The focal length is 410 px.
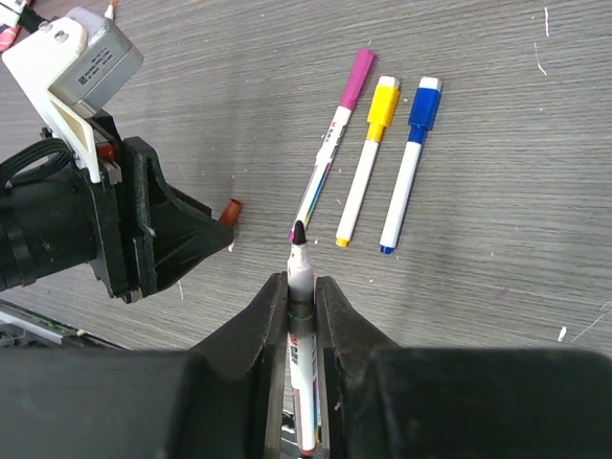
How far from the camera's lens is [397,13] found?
27.1cm

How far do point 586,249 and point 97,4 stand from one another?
20.19 inches

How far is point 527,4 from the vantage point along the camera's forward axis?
0.231 m

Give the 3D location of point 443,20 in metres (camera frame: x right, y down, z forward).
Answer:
(0.085, -0.130, 0.255)

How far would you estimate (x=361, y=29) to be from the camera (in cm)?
28.4

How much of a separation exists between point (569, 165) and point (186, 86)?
0.307 m

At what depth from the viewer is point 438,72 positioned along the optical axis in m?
0.255

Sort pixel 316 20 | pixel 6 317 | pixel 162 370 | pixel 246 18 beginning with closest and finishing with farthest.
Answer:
pixel 162 370 → pixel 316 20 → pixel 246 18 → pixel 6 317

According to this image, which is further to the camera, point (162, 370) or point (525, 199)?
point (525, 199)

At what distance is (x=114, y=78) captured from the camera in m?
0.199

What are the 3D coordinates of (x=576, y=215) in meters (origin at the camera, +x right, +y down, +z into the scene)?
(0.143, -0.007, 0.214)

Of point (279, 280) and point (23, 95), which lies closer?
point (279, 280)

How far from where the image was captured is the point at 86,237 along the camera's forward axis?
22.5 cm

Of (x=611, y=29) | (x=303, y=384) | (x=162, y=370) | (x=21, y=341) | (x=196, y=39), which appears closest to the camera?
(x=162, y=370)

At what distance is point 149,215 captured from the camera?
235 millimetres

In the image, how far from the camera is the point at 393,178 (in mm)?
267

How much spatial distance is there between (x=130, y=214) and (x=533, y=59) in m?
0.244

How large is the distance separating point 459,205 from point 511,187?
0.029 metres

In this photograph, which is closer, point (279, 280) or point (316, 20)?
point (279, 280)

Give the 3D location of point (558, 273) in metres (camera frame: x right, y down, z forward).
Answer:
(0.135, 0.024, 0.217)

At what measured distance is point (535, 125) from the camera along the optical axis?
0.742ft

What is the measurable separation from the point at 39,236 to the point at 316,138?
18.3cm

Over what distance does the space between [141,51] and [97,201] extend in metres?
0.259
